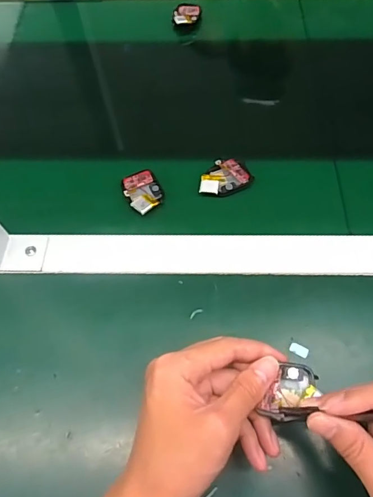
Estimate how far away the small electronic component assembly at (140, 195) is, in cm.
44.1
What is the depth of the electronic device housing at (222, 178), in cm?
45.0
